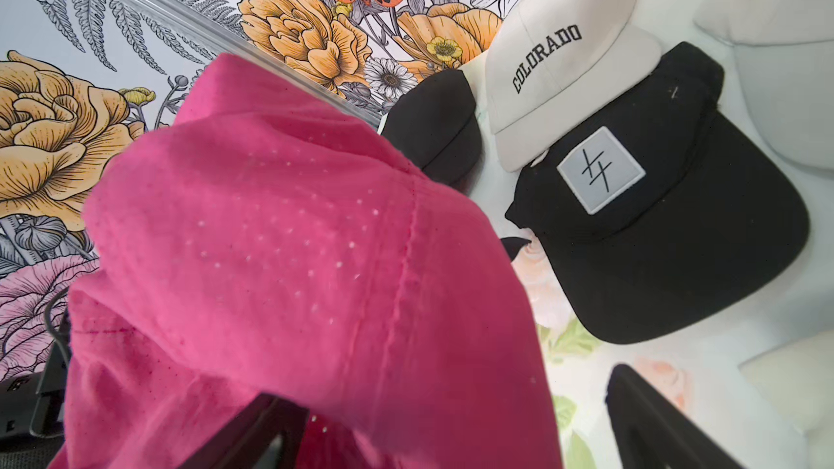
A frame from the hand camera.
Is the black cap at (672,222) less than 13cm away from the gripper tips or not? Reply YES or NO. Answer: NO
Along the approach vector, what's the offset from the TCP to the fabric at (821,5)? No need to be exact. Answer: 17cm
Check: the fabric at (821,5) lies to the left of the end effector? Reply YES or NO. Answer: NO
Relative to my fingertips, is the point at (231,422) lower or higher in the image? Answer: Lower
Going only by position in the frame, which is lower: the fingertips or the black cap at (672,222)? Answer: The fingertips
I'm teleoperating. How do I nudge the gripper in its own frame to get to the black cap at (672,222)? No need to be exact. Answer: 15cm right, 3cm down and 13cm forward
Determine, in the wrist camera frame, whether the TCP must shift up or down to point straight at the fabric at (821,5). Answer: Up
